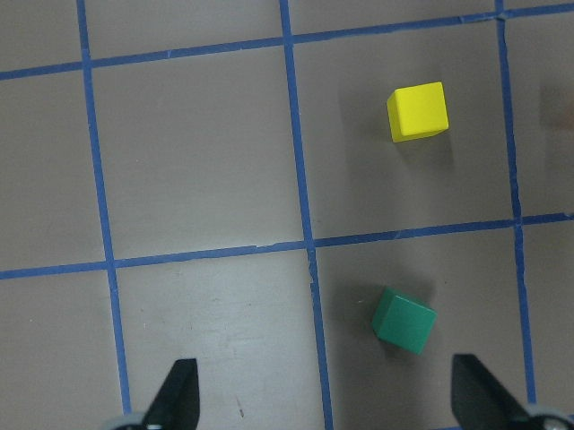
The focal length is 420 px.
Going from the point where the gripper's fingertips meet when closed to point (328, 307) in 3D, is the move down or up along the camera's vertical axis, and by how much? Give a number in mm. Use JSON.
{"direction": "down", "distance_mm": 49}

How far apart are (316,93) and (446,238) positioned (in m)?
0.225

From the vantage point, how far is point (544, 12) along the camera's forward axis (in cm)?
46.8

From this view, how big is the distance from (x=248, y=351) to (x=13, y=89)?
1.365ft

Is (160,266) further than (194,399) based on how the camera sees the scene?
Yes

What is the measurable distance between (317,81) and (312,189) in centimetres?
12.5

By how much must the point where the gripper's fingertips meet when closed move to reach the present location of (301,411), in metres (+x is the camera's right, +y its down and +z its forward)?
(0.002, 0.174, 0.332)

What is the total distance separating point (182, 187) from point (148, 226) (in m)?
0.061

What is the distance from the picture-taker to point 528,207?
1.564ft

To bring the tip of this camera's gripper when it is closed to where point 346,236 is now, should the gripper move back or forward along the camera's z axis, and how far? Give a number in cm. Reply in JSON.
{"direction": "forward", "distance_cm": 32.3}

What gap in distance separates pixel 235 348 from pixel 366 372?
0.156 meters

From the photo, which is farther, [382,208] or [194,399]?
[382,208]

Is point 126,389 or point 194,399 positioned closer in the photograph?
point 194,399

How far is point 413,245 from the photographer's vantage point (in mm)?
482

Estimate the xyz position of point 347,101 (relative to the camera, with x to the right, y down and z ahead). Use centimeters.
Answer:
(6.7, -13.2, 47.8)

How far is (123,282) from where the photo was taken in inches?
19.40

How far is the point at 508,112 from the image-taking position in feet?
1.554

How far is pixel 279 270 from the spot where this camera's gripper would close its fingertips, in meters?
0.328

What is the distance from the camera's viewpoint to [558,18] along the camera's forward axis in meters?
0.468

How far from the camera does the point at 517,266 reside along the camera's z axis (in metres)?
0.479

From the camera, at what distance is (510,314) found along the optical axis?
0.481 m

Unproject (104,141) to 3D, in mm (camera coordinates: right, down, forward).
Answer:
(-217, -89, 488)

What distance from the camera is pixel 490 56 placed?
47.2 centimetres

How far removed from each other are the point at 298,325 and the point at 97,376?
0.249 metres

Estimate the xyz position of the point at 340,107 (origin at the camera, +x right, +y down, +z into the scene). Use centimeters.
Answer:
(5.9, -12.5, 47.8)
